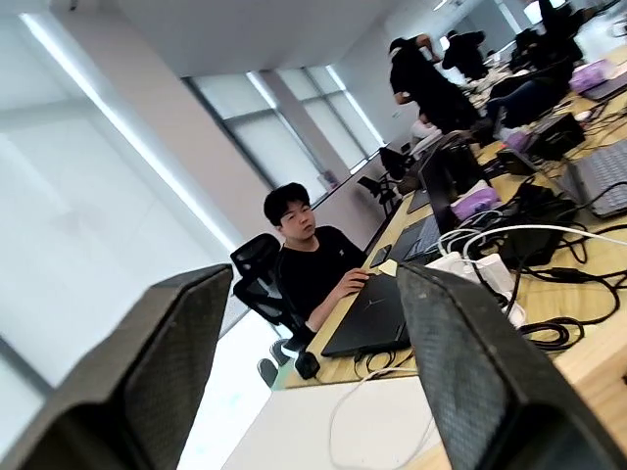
The nearer to the camera, of point (458, 266) and point (559, 185), is point (458, 266).
The estimated distance from point (458, 266) to point (86, 159) is 182.8 cm.
Point (610, 141) appears at a camera distance of 71.2 cm.
From the lens, point (356, 445) is about 45.9 cm away.
Looking at point (86, 159) and point (19, 250), the one further back is point (86, 159).
